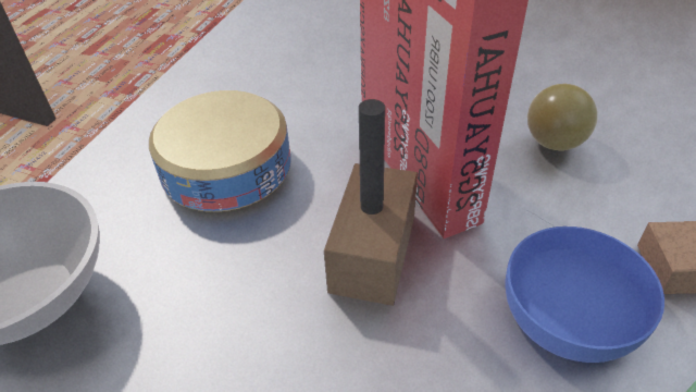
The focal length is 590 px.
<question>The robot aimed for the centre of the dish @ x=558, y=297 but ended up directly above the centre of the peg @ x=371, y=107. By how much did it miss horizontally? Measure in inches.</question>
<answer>4</answer>
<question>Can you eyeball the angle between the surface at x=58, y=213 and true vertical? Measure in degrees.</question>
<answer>29</answer>
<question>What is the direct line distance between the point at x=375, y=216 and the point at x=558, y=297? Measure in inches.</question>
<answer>4</answer>
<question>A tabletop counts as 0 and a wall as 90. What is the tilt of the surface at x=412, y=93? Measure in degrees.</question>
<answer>90</answer>
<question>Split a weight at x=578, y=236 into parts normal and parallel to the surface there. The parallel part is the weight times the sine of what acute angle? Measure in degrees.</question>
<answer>86</answer>
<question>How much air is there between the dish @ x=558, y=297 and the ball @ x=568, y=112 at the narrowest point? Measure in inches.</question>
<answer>3</answer>
